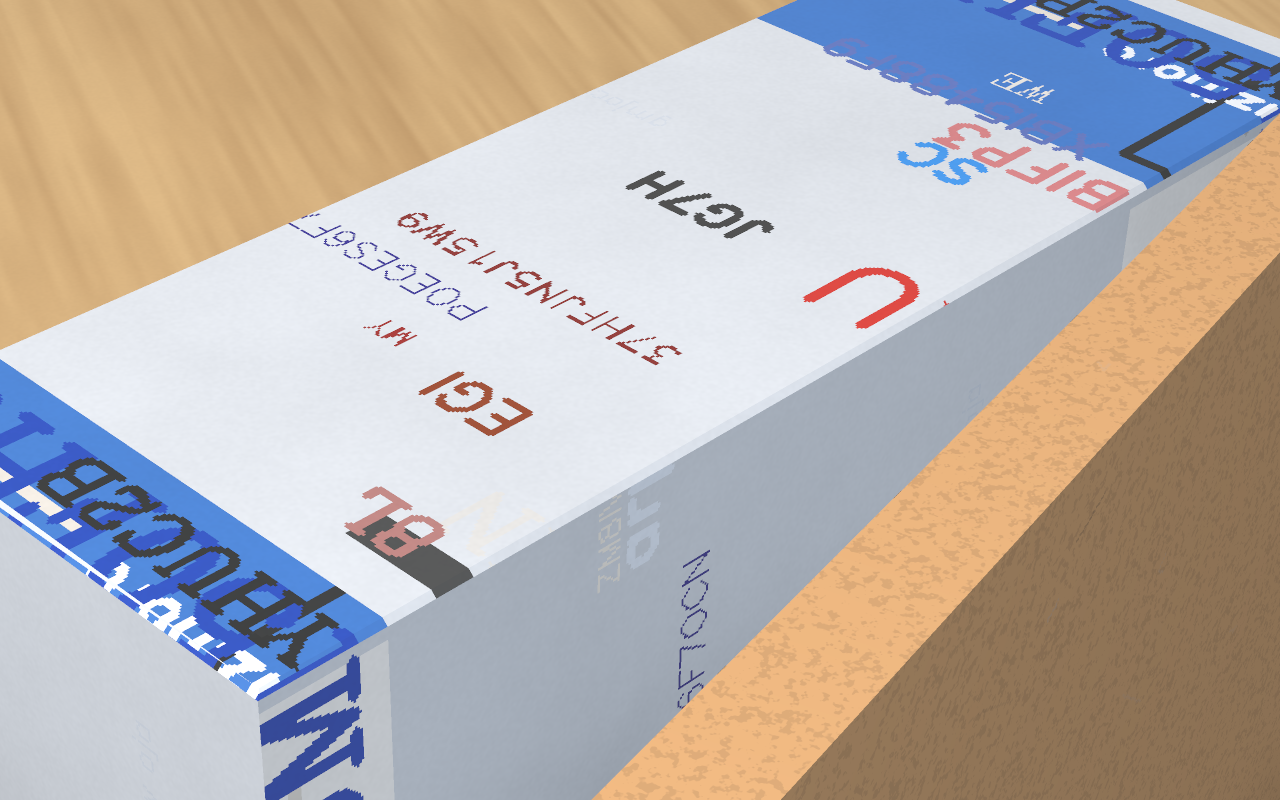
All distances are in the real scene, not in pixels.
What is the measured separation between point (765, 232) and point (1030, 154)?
0.04 m

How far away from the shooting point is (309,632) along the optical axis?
276 millimetres

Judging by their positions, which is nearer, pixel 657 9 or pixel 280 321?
pixel 280 321

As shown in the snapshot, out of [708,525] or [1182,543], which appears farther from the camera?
[708,525]

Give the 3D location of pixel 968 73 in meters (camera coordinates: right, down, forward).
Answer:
(0.049, -0.049, 0.390)

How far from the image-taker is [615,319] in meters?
0.33

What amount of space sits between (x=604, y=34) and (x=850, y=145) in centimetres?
19.1

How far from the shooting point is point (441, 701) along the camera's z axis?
0.29 metres

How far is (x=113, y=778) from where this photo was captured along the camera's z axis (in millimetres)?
300

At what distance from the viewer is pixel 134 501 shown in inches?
11.61

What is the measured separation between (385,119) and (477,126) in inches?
0.73

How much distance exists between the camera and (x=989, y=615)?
0.20 metres

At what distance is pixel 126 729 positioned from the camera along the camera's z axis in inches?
11.52

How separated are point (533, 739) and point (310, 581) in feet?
0.13

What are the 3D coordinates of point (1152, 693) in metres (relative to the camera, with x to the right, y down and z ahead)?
(0.050, 0.029, 0.254)

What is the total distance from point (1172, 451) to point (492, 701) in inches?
3.79

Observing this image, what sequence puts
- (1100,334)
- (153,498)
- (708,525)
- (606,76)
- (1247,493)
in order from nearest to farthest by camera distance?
(1100,334) → (1247,493) → (153,498) → (708,525) → (606,76)

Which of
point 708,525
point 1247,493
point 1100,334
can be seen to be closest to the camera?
point 1100,334

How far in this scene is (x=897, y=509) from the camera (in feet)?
0.68

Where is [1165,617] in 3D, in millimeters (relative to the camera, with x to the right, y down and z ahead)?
(50, 21, 249)

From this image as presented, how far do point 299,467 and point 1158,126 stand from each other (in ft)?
0.47

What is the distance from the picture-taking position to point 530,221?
350mm
